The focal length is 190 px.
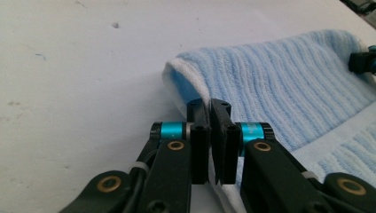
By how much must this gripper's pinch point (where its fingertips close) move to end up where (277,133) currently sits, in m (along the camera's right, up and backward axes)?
(0.053, -0.012, -0.021)

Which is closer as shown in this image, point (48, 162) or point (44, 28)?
point (48, 162)

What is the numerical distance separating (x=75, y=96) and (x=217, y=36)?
141mm

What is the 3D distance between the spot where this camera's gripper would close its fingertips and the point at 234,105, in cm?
3.4

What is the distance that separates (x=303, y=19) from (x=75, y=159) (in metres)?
0.351

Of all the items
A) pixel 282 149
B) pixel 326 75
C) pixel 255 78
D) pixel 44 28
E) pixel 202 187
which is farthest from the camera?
pixel 326 75

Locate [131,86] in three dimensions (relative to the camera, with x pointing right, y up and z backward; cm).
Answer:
(-3.8, 1.3, -12.8)

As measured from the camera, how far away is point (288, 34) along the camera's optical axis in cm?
24.9

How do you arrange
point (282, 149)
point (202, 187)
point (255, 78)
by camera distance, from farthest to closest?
point (255, 78) > point (202, 187) > point (282, 149)

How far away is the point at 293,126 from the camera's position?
0.150m

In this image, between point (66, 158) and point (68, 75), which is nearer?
point (66, 158)

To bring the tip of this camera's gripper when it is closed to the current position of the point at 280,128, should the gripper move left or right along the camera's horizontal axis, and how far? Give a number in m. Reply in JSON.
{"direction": "right", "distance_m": 0.058}

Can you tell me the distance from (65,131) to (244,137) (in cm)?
9.0

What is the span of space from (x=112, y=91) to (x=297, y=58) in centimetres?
18.5

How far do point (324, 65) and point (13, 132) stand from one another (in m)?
0.274

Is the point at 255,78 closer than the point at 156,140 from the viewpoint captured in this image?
No

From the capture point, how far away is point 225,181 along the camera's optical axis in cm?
8.1

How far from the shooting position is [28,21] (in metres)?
0.129

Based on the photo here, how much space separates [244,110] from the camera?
0.138 m

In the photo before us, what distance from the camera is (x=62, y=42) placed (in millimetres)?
129

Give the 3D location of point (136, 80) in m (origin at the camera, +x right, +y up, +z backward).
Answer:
(-0.036, 0.018, -0.132)

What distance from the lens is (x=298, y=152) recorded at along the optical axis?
137 mm

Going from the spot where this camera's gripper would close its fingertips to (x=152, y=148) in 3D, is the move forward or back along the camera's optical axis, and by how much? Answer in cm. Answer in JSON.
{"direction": "back", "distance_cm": 3.7}

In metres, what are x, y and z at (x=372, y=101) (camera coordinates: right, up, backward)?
(0.209, 0.006, -0.217)

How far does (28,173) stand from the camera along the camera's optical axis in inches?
3.37

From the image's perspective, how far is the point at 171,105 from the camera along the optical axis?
0.406 feet

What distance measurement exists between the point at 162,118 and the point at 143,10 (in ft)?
0.373
